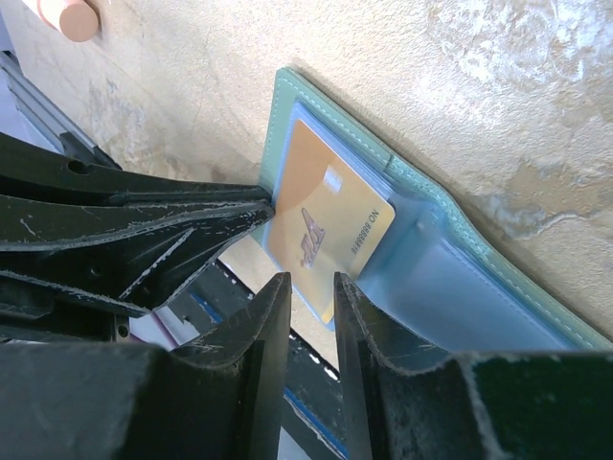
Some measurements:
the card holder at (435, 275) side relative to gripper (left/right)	right
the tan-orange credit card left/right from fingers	right 0.8 centimeters
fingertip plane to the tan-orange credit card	1.9 centimeters
